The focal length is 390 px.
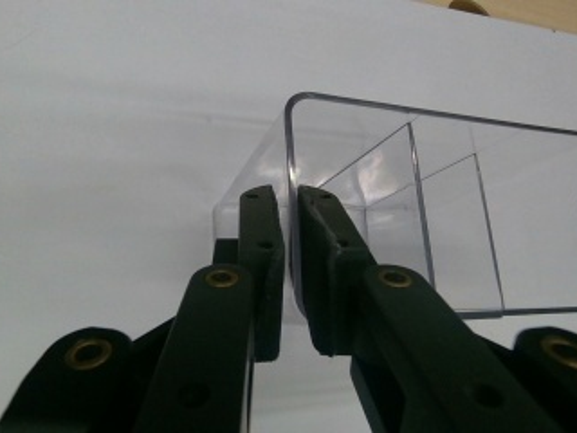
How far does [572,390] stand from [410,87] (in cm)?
23.1

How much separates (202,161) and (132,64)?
0.208ft

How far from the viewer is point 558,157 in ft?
0.508

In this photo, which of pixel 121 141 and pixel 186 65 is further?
pixel 186 65

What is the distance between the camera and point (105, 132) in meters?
0.184

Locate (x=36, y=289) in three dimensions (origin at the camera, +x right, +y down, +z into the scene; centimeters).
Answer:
(-10.7, 3.1, 15.8)

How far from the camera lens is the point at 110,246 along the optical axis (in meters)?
0.173

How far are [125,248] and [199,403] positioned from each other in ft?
0.463

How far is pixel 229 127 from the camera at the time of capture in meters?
0.208

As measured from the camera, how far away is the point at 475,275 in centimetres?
23.9

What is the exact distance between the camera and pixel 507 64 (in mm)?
297

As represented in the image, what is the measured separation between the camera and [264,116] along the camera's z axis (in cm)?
21.6

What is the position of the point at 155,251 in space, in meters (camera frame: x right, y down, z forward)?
(-0.062, 0.016, 0.179)

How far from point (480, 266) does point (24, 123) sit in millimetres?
257

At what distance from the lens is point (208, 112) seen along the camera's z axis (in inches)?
8.08

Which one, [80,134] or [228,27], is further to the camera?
[228,27]

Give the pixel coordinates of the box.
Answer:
[460, 217]

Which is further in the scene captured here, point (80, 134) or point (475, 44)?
point (475, 44)
